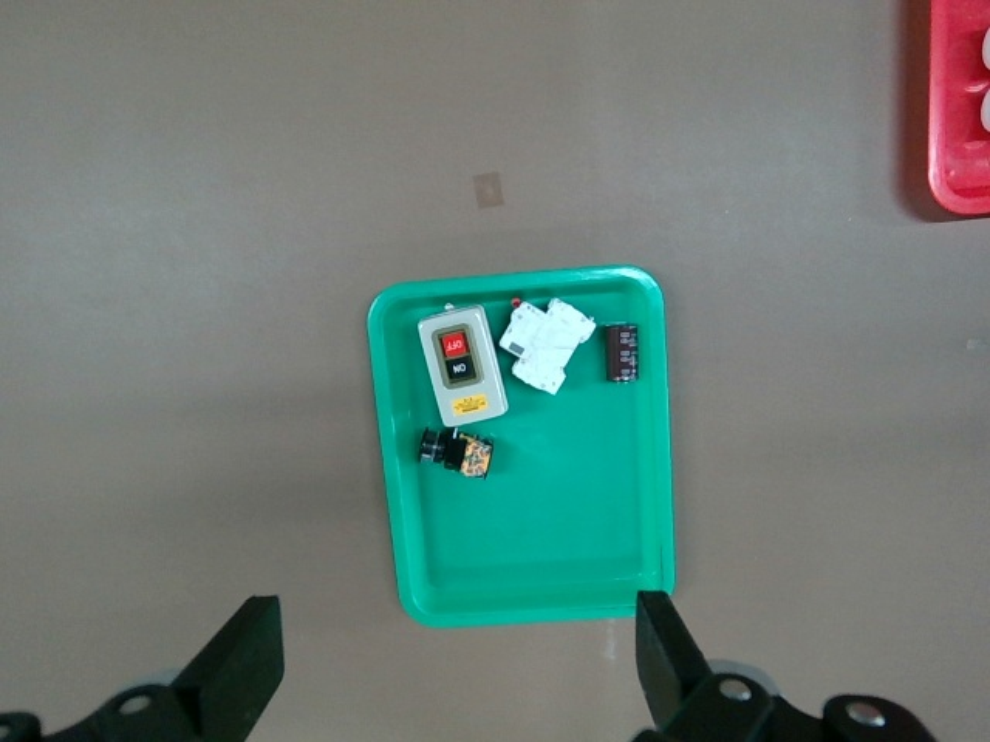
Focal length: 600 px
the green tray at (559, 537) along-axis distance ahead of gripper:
41 cm.
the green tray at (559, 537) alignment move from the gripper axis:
Right by 7 cm; down by 13 cm.
